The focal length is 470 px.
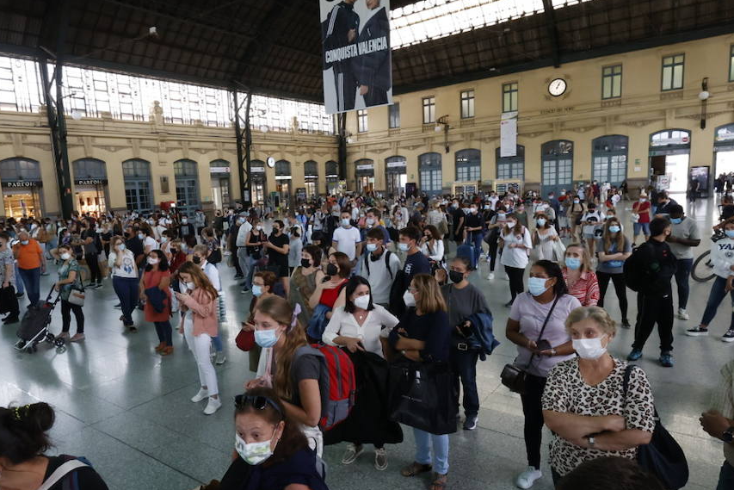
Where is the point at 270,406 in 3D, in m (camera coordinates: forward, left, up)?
(1.72, 0.37, -0.60)

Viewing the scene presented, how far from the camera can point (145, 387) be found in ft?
17.2

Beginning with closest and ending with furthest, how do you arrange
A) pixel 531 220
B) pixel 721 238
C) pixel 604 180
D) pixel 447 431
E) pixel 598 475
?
pixel 598 475, pixel 447 431, pixel 721 238, pixel 531 220, pixel 604 180

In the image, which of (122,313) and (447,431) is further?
(122,313)

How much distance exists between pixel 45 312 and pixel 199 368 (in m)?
3.30

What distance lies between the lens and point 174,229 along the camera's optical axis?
39.3 ft

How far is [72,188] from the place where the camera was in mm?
23779

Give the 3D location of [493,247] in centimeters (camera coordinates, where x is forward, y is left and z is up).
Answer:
(1182, -296, -8)

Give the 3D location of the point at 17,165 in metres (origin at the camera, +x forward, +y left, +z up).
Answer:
(21.78, 17.42, 3.93)

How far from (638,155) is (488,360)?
3085 cm

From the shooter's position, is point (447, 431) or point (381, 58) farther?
point (381, 58)

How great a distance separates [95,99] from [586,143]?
30680 millimetres

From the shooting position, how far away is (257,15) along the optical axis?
89.0ft

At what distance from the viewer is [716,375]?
214 inches

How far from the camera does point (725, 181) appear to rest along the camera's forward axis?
27683 millimetres

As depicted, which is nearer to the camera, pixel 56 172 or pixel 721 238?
pixel 721 238

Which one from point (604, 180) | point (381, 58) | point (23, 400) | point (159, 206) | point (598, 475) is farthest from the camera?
point (604, 180)

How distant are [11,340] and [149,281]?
117 inches

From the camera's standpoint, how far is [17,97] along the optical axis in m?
21.8

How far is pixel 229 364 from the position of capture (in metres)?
5.97

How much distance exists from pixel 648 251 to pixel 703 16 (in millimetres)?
30959

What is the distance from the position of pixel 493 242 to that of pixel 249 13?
2185cm

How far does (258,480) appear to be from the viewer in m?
1.64
